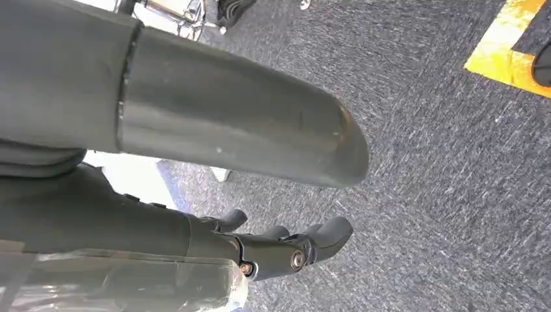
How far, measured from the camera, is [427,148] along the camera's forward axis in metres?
0.743

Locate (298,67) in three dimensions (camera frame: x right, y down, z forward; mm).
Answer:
(89, -353, 1102)

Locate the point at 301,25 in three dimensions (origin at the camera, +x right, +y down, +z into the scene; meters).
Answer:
(0.099, -0.520, 1.101)

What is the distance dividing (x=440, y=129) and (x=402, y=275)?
0.407 m

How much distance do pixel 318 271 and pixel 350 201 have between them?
27.6 centimetres

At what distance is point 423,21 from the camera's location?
77.5 cm

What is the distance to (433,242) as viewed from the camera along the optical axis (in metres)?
0.717

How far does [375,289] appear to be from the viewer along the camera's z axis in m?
0.819

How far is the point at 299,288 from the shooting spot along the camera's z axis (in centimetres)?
102.5

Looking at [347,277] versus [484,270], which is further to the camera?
[347,277]

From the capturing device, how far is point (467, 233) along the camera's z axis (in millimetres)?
665

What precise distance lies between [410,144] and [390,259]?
1.079ft

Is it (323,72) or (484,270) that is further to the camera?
(323,72)

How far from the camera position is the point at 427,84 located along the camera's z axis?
2.478 ft

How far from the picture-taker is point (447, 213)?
699mm

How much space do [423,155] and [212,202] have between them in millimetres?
1075

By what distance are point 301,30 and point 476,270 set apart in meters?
0.958

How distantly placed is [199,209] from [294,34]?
3.453 feet

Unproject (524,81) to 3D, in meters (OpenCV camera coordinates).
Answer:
(0.546, -0.168, 0.611)

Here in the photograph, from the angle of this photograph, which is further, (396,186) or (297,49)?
(297,49)

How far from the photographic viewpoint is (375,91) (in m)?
0.864
